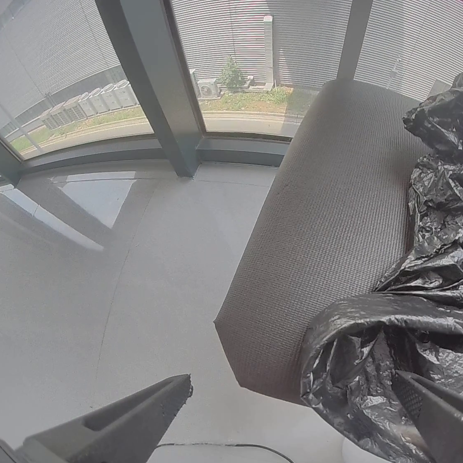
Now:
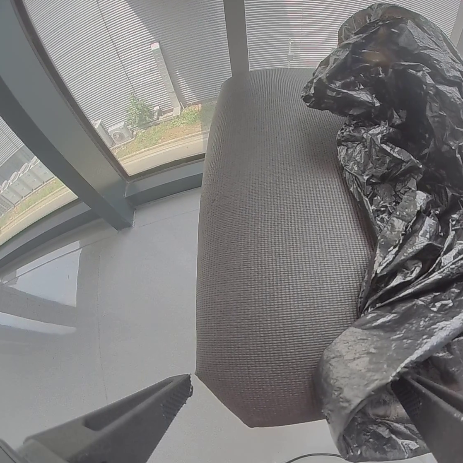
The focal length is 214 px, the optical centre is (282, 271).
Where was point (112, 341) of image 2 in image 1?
[134, 271]
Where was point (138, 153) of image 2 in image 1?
[219, 112]
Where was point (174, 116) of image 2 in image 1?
[264, 91]
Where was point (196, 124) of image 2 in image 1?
[282, 105]
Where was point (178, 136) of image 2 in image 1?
[264, 111]
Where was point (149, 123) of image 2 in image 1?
[238, 88]
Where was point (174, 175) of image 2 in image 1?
[247, 146]
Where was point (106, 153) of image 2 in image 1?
[193, 103]
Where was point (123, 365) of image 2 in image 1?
[135, 295]
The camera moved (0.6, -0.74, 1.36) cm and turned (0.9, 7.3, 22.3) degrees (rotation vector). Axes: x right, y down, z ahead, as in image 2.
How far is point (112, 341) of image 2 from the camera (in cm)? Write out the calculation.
Same point in image 1: (134, 271)
Lens distortion: too large to triangulate
Estimated depth ≈ 50.0 cm
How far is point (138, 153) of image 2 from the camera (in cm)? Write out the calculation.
Same point in image 1: (219, 112)
Lens distortion: too large to triangulate
Estimated depth ≈ 54.6 cm
